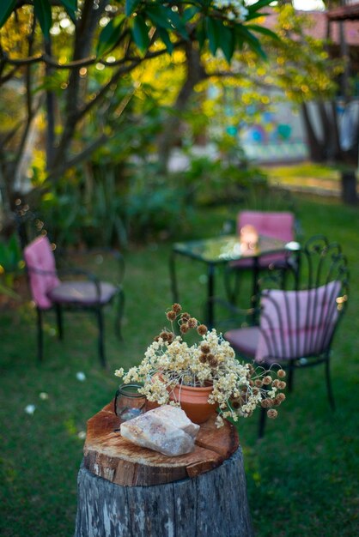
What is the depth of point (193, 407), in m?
2.131
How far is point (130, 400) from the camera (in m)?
2.188
